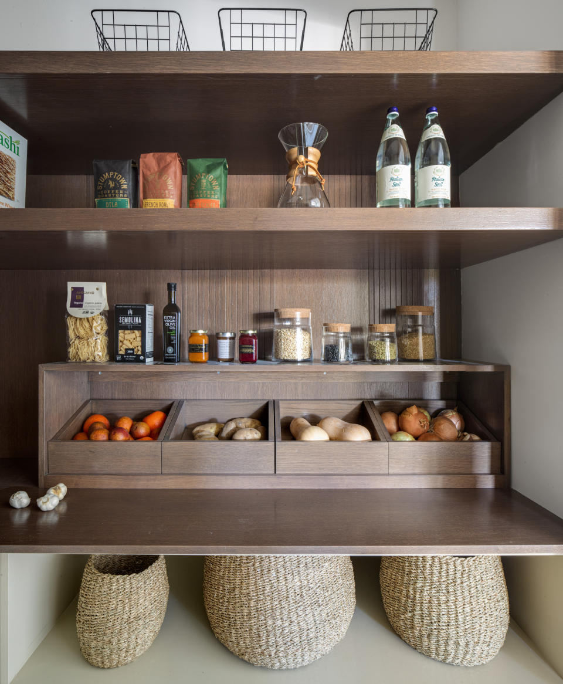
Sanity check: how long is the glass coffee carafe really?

0.2 metres.

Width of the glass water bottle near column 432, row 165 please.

0.1 metres.

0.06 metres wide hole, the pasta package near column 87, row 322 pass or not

No.

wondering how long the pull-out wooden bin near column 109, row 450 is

0.4 metres.

